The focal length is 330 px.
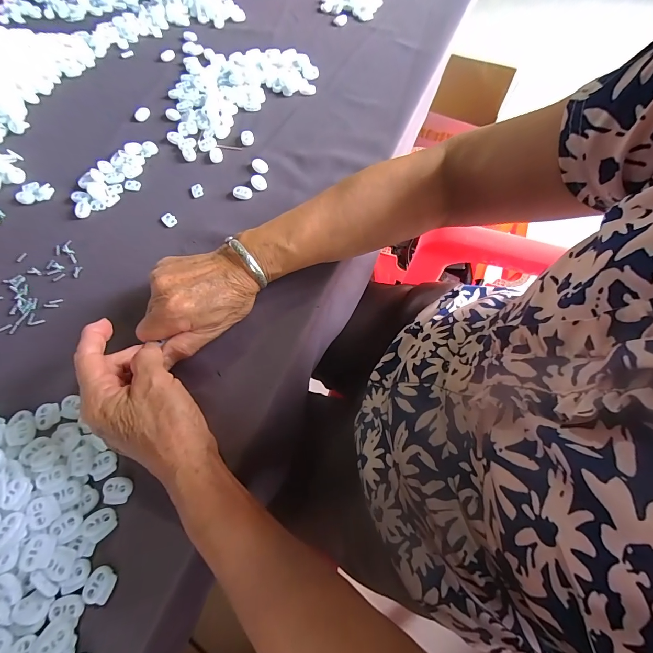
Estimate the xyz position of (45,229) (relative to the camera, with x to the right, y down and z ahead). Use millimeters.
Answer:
(-317, -109, 375)

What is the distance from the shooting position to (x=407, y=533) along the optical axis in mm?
290

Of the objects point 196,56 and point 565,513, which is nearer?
point 565,513

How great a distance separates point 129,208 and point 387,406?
1.205 feet

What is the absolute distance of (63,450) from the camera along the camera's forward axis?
26.6 cm

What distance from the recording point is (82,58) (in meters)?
0.52

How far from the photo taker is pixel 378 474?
307 mm

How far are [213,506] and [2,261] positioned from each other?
14.47 inches

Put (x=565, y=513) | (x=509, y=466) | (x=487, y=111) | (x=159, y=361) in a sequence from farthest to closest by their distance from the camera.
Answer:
(x=487, y=111) > (x=159, y=361) > (x=509, y=466) > (x=565, y=513)

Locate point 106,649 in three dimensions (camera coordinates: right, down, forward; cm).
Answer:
(-14.8, 21.8, 22.4)

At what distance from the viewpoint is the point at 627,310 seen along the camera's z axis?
0.17 meters

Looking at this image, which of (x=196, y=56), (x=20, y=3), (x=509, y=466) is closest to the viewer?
(x=509, y=466)

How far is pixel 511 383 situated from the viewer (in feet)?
0.65

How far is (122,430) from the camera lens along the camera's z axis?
217 millimetres

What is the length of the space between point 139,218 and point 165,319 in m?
0.19

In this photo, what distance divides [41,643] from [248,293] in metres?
0.28

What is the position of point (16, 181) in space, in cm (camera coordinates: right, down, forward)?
(-38.0, -17.7, 40.7)

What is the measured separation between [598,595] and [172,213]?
0.45 metres

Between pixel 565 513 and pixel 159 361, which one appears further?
pixel 159 361

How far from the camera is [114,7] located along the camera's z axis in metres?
0.58

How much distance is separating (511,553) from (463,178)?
11.03 inches

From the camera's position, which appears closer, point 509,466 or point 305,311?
point 509,466

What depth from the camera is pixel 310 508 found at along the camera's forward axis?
363 mm
